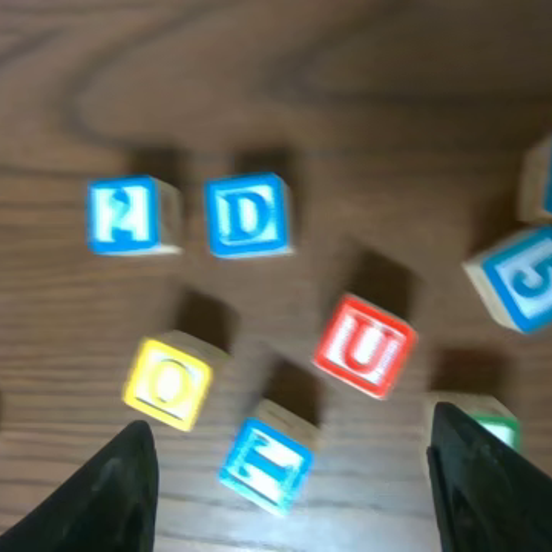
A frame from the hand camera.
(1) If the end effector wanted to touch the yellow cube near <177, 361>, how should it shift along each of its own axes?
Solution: Left by 4.2 centimetres, then down by 4.4 centimetres, then forward by 9.6 centimetres.
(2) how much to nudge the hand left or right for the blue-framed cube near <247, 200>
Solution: Left by 1.3 centimetres.
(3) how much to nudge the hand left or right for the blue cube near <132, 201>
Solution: Left by 6.1 centimetres.
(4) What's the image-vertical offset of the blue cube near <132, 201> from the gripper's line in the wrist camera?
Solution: Up by 1.4 centimetres.
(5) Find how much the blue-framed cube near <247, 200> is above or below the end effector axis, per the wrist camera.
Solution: Up by 1.6 centimetres.
